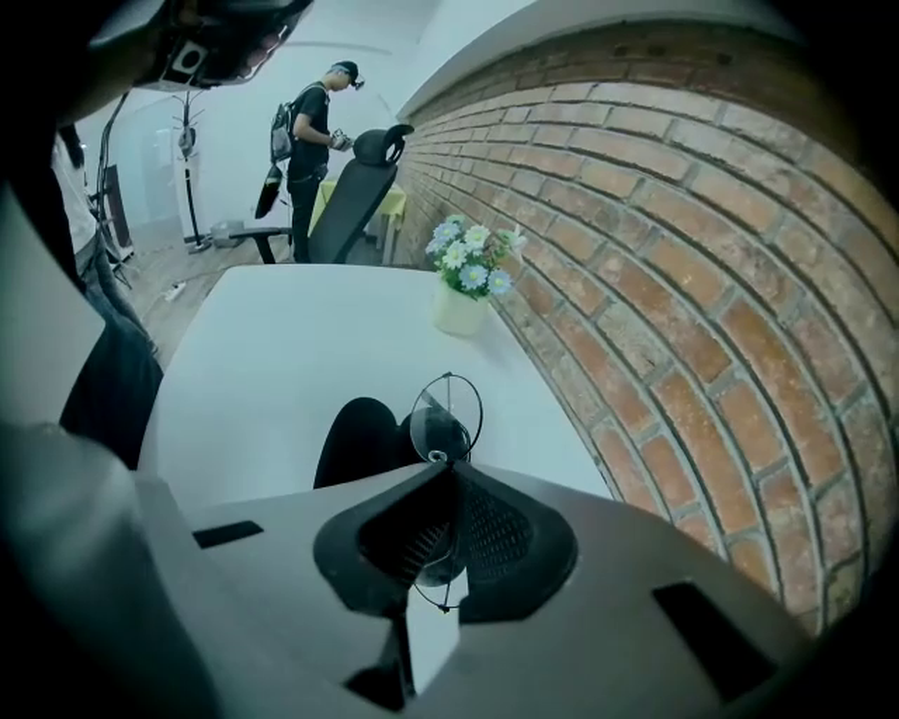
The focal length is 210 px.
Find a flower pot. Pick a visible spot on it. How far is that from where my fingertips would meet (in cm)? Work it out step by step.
Where the fingertips would meet: pixel (438, 457), depth ≈ 10.7 cm
Flower pot: pixel (457, 313), depth ≈ 34.9 cm
Ahead = object depth - fingertip depth = 34.9 - 10.7 = 24.2 cm
Right of the fingertips ≈ 1.6 cm
Down from the fingertips ≈ -12.7 cm
Straight-line distance = √(ahead² + right² + down²) = √(24.2² + 1.6² + (-12.7)²) = 27.4 cm
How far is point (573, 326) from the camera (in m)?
0.322
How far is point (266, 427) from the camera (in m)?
0.181
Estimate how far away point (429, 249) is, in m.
0.312
